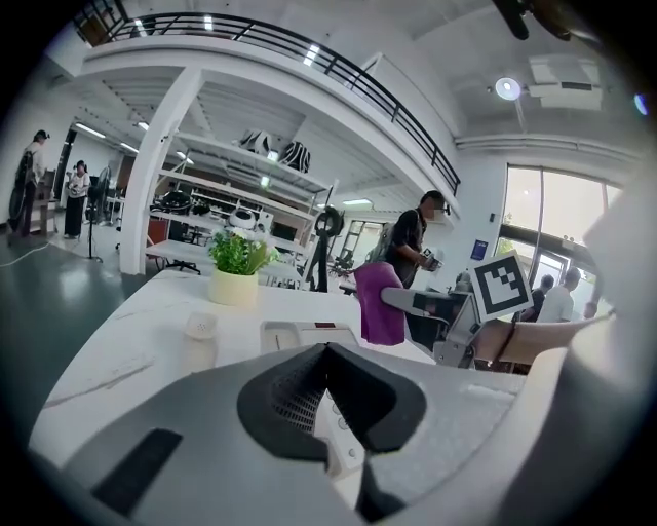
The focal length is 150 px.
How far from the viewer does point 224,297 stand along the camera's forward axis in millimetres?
320

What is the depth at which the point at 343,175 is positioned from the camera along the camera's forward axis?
3.287 m

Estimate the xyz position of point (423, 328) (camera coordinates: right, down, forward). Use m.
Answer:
(0.133, 0.085, 0.184)

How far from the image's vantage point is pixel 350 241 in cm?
516.6

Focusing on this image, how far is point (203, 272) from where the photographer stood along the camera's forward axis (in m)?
2.210

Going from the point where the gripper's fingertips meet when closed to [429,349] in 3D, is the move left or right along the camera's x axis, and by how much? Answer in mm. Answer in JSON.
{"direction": "right", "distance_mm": 132}

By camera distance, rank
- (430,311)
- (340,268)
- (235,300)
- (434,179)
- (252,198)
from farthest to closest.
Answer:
1. (340,268)
2. (434,179)
3. (252,198)
4. (235,300)
5. (430,311)

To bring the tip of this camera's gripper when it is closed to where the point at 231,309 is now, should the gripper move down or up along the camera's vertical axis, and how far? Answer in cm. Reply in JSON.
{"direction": "down", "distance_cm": 4.7}

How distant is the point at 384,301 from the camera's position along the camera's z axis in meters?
0.232

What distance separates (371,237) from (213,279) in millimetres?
4849

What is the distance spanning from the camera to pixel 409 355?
1.108ft

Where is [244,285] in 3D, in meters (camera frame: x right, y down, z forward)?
(-0.192, 0.045, 0.341)

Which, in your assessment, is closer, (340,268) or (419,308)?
(419,308)

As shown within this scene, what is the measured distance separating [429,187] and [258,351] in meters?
3.263

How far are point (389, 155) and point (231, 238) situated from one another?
2381 mm

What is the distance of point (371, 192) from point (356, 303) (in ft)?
12.181

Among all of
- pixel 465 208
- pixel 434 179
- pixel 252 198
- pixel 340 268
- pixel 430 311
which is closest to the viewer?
pixel 430 311

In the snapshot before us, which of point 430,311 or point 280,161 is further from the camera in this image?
point 280,161

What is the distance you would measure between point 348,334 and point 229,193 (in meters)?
1.901

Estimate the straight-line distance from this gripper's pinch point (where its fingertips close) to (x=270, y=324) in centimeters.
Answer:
14.5

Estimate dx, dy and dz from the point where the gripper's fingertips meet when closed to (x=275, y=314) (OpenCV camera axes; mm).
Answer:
(-133, 67, 254)

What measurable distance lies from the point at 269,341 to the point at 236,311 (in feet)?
0.588

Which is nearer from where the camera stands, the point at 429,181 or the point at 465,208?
the point at 429,181

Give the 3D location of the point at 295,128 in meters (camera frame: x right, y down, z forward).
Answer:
(-0.509, -2.254, 2.038)

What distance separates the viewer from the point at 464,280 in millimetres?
171

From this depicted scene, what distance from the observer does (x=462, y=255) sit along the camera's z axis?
9.121ft

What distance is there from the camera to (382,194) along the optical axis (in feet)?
11.850
